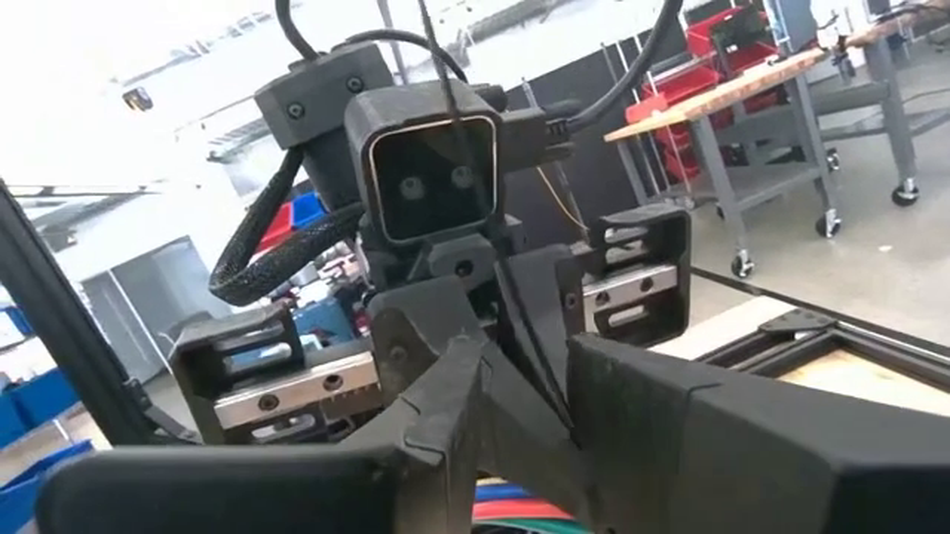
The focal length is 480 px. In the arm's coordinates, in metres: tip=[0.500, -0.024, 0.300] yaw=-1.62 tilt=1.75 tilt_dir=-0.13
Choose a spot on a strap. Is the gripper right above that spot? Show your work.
Strap: pixel (535, 349)
Spot straight below the gripper: (558, 427)
Gap right in the picture ≈ 0.002 m
Gap up in the picture ≈ 0.025 m
Picture right, in the arm's axes = (cos(yaw), sin(yaw)) = (cos(-1.62), sin(-1.62)) = (-0.049, -0.999)
Picture up, in the arm's axes = (-sin(yaw), cos(yaw)) = (0.999, -0.049)
Move = gap right × picture right + gap up × picture up = 0.002 × (-0.049, -0.999) + 0.025 × (0.999, -0.049) = (0.025, -0.003) m
Goal = tip + move = (0.500, -0.024) + (0.025, -0.003) = (0.525, -0.027) m
Length of the move = √(0.025² + (-0.003)²) = 0.025 m
Lined up (within 0.02 m)? 0.025 ≥ 0.02, so no
